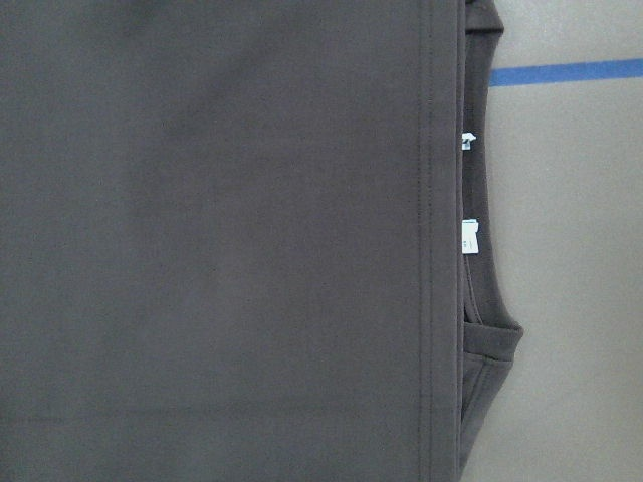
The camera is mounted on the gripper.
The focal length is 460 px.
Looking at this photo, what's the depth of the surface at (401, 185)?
Roughly 26.6 cm
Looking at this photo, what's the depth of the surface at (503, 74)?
Roughly 26.2 cm
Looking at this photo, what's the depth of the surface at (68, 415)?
Roughly 29.9 cm
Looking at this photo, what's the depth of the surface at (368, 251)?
Roughly 26.9 cm
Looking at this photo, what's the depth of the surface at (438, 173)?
Roughly 26.2 cm
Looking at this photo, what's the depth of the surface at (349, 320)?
Roughly 27.2 cm
